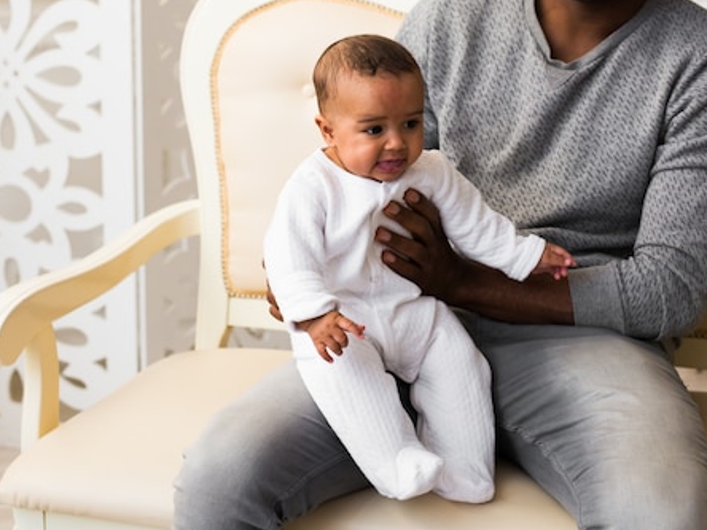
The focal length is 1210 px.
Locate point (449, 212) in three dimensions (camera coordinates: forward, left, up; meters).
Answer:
(1.43, -0.11, 0.06)

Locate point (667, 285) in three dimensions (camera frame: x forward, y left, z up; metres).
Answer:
(1.47, -0.39, -0.03)

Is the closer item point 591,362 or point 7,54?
point 591,362

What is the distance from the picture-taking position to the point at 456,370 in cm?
138

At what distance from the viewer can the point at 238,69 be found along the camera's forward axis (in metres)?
1.84

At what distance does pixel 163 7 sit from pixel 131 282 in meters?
0.54

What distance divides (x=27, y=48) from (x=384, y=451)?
1.44 m

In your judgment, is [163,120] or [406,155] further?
[163,120]

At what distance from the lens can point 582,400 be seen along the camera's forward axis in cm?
137

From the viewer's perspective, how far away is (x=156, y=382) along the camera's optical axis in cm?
169

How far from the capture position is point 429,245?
1417 millimetres

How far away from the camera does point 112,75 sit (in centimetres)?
236

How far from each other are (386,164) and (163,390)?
523mm

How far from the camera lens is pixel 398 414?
1.33 m

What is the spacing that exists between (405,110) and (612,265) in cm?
38

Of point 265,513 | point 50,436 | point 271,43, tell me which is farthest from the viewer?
point 271,43

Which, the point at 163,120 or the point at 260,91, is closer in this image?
the point at 260,91

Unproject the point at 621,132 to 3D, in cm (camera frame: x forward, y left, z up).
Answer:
(155, -35, 17)

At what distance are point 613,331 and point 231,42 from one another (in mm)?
747

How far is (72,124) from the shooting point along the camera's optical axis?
2.72m

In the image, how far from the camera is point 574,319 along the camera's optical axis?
1.49 metres

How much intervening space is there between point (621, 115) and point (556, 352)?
13.0 inches

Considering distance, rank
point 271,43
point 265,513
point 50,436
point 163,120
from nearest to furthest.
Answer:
point 265,513
point 50,436
point 271,43
point 163,120
